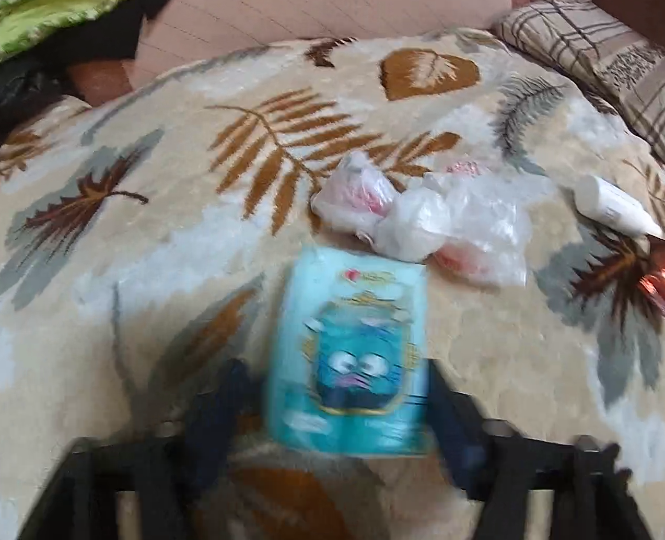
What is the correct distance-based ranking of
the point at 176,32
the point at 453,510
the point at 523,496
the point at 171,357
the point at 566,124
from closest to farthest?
1. the point at 523,496
2. the point at 453,510
3. the point at 171,357
4. the point at 566,124
5. the point at 176,32

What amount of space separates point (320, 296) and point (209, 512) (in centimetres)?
9.3

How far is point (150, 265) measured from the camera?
137 mm

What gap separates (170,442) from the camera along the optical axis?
64 mm

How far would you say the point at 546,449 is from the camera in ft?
0.19

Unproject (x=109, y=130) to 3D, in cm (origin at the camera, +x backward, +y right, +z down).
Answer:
(-22.1, -20.3, -12.9)

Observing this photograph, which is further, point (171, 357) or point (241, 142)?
point (241, 142)

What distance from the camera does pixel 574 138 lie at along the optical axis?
0.21 metres

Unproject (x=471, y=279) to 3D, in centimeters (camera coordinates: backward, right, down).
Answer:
(-13.6, 6.3, 0.4)

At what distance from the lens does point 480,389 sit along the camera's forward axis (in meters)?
0.12

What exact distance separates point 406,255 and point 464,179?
4.0 centimetres

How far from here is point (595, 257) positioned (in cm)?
15.3

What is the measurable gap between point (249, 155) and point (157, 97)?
0.548 feet

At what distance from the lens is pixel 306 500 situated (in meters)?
0.09

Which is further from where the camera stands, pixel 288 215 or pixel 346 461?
pixel 288 215

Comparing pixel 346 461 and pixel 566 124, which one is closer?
pixel 346 461

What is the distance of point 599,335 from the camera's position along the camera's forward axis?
126mm

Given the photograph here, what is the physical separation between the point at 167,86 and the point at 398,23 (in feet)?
1.04

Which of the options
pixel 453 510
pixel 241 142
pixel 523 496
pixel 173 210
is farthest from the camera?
pixel 241 142

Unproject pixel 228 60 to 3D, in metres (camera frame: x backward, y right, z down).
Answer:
(-0.283, -0.113, -0.229)

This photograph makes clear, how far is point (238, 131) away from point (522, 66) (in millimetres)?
379

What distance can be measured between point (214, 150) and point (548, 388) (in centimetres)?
22.7

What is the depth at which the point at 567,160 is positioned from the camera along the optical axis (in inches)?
7.81
